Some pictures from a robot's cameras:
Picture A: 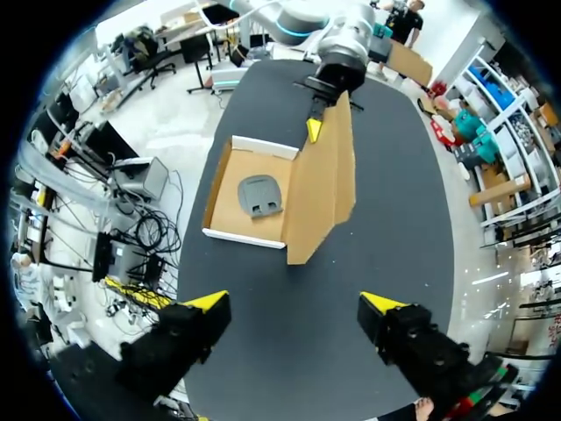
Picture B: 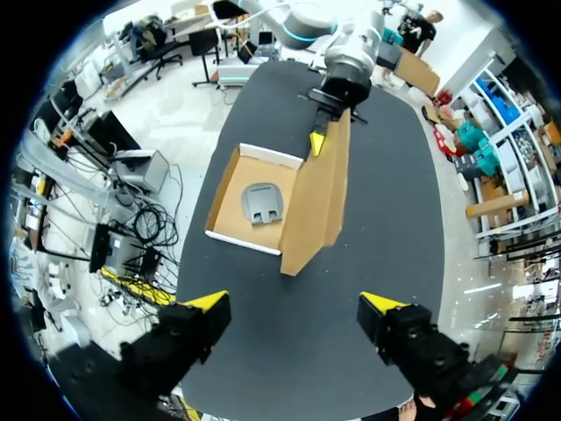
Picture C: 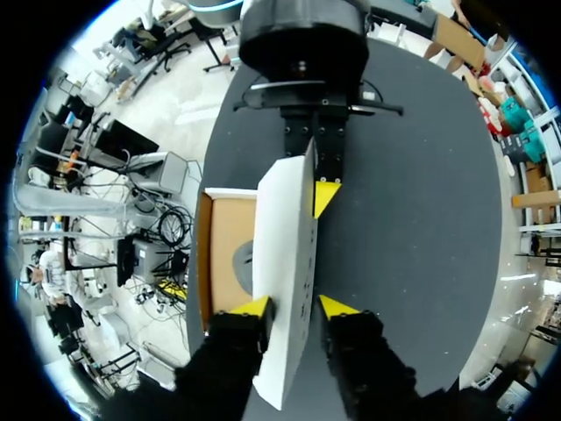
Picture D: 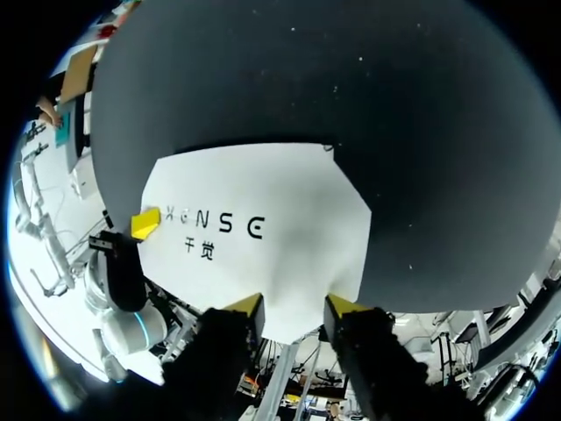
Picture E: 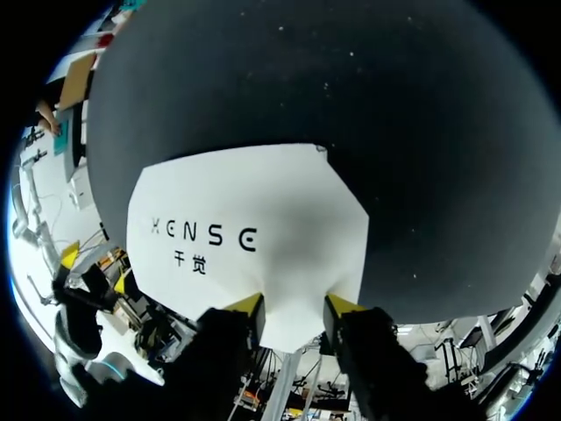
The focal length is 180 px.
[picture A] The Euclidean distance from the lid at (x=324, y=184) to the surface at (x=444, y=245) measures 17 inches.
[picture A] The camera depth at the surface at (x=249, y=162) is 15 inches.
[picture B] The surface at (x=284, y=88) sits 19 inches from the camera.
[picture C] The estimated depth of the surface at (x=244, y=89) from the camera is 12 inches.
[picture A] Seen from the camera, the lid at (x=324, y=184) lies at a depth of 8 inches.
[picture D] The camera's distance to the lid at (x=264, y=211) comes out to 5 inches.
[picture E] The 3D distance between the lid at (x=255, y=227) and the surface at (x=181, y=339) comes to 150 inches.
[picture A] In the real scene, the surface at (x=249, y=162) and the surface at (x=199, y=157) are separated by 42 inches, point to point.
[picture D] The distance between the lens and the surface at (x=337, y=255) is 5 inches.
